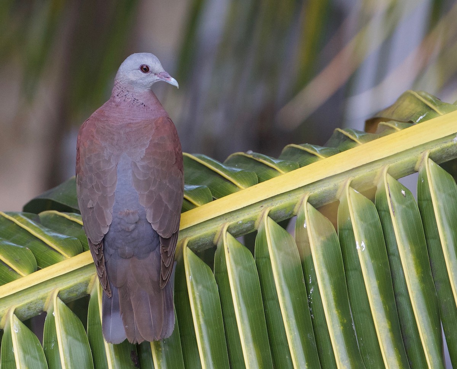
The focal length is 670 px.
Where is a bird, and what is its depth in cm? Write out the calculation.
Position in the image: (133, 201)
Opposite edges: (130, 55), (135, 343)
Size in the image = √((135 − 130)² + (343 − 55)²) = 288 px
Real size ≈ 26.5 cm
Depth = focal length × real size / size in the image = 670 × 26.5 / 288 = 61.6 cm
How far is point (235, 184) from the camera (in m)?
0.63
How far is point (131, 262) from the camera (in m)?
0.59
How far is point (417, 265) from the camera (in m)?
0.56
